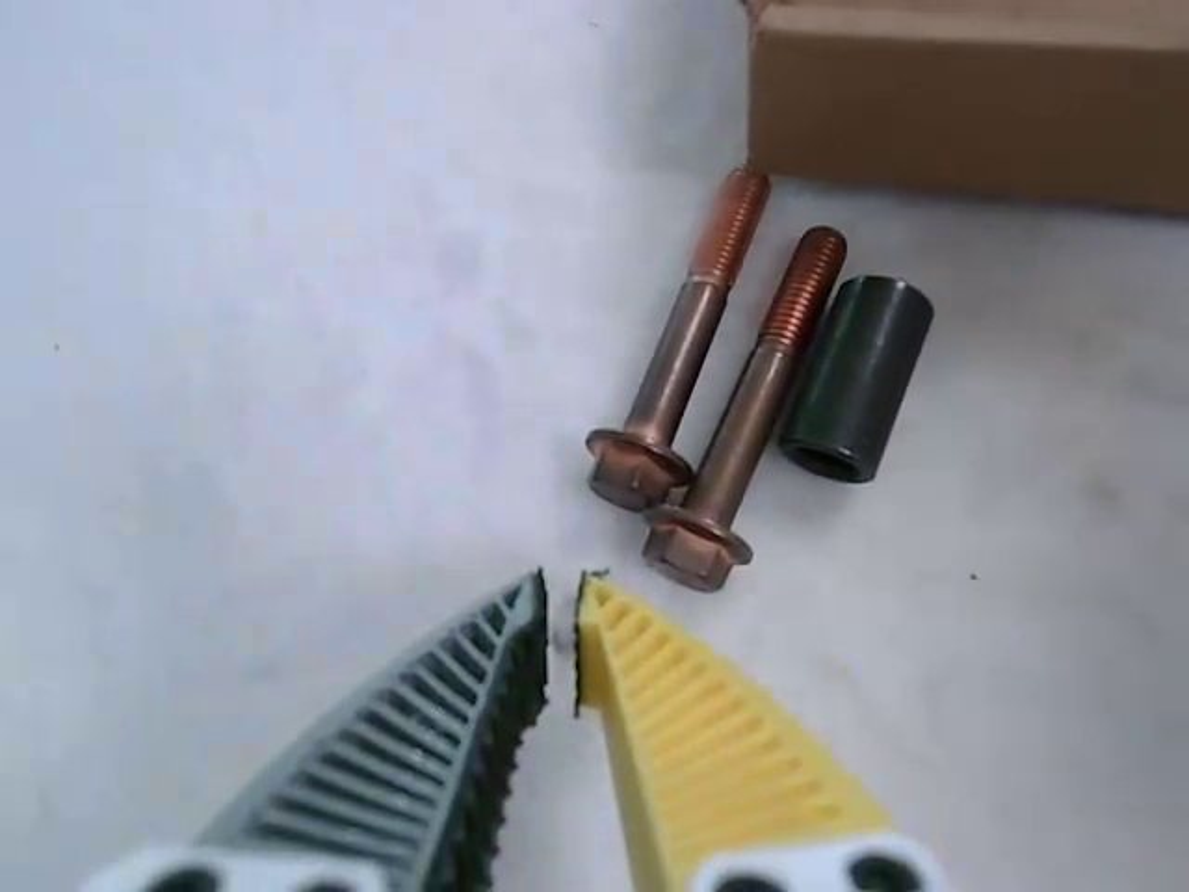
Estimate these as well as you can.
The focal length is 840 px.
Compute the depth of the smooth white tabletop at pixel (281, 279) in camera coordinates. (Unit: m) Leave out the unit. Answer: 0.193
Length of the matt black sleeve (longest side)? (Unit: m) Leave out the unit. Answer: 0.038
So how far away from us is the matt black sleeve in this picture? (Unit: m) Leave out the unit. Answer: 0.145
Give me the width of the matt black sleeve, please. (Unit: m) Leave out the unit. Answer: 0.018
